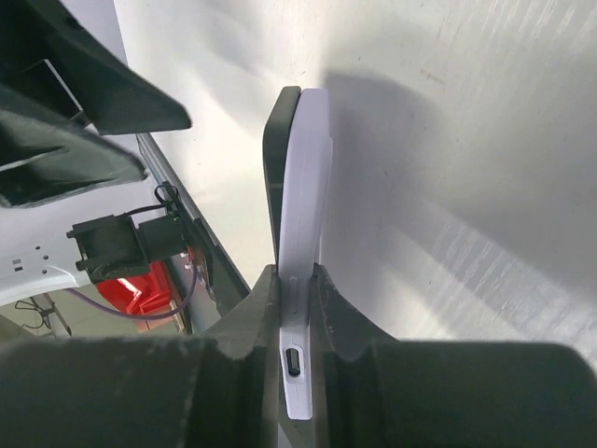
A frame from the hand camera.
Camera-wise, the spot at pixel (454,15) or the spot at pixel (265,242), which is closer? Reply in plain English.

Of the spot at pixel (265,242) and the spot at pixel (454,15), the one nearer the lens is the spot at pixel (454,15).

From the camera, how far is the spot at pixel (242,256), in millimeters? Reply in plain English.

The distance between the camera and the spot at pixel (242,256) comes out to 373 mm.

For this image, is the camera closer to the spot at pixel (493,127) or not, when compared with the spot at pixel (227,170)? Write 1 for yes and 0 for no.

1

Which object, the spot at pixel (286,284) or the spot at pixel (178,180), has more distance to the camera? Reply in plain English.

Out of the spot at pixel (286,284) and the spot at pixel (178,180), the one further from the camera is the spot at pixel (178,180).

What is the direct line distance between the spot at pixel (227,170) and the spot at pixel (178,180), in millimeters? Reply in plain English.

Between the spot at pixel (227,170) and the spot at pixel (178,180), the distance is 239 mm.

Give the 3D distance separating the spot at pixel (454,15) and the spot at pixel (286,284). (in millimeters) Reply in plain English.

The segment joining the spot at pixel (454,15) and the spot at pixel (286,284) has a length of 99 mm.

